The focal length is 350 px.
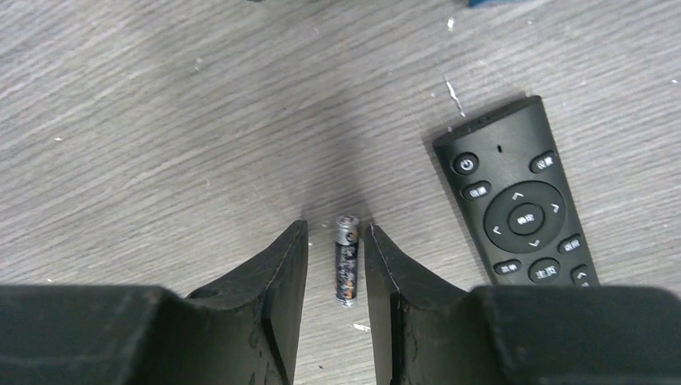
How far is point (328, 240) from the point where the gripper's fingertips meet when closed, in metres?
0.007

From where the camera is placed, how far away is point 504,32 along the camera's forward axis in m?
0.120

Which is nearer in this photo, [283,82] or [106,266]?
[283,82]

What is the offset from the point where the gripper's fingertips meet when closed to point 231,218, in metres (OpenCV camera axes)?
(-0.046, -0.006, 0.005)

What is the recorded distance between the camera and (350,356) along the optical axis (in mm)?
178

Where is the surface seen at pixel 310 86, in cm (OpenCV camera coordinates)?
(-1.2, -4.1, 13.1)

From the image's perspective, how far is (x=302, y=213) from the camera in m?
0.151

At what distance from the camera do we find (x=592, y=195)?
0.138 m

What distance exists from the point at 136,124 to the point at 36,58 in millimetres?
44

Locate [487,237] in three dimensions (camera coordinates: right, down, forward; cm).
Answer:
(5.6, 1.7, 13.4)

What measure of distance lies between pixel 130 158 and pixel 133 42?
0.047 m

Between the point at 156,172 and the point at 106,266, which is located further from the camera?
the point at 106,266

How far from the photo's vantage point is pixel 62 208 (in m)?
0.159

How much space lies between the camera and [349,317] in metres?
0.169

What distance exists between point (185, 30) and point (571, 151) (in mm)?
153

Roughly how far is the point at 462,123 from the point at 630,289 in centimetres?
10.5

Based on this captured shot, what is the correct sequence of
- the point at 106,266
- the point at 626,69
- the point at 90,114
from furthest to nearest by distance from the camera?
the point at 106,266 > the point at 90,114 > the point at 626,69

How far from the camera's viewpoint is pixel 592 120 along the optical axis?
0.421ft

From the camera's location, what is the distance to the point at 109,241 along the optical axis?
0.536ft

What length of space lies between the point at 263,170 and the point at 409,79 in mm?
68

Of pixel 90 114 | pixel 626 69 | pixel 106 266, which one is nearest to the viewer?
pixel 626 69

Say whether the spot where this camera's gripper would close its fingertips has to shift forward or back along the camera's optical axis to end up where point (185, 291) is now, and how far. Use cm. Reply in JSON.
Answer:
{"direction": "forward", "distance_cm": 2.1}

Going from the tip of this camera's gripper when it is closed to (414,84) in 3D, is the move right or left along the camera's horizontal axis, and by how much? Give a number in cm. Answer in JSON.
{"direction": "right", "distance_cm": 3.0}

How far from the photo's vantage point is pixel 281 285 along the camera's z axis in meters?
0.082

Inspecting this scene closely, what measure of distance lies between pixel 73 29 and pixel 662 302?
180mm

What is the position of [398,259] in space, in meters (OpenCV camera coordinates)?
(0.016, 0.019, 0.102)
